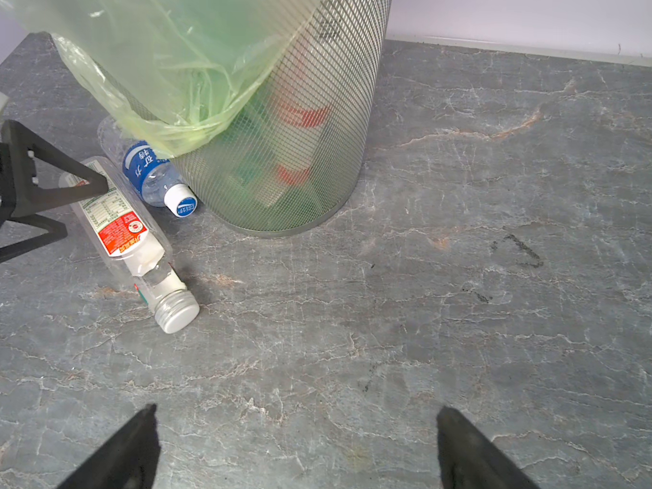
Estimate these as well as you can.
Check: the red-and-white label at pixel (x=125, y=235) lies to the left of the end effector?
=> yes
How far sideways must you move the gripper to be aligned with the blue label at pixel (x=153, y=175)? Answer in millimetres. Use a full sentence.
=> The off-center distance of the blue label at pixel (x=153, y=175) from the gripper centerline is 165 mm to the left.
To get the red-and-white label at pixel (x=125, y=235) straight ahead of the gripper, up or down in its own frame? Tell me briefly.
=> The gripper should go down.
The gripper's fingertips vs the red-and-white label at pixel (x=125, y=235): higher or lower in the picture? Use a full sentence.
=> The gripper's fingertips are lower in the picture.
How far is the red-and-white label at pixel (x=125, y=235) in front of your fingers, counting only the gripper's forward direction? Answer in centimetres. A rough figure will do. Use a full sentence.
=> Counting only the direction the gripper points, the red-and-white label at pixel (x=125, y=235) is ahead of the jaw tips by 23 cm.
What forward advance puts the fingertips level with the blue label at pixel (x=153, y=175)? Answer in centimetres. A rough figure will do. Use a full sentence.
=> Projected onto the approach axis, the distance from the fingertips to the blue label at pixel (x=153, y=175) comes to 29 cm.
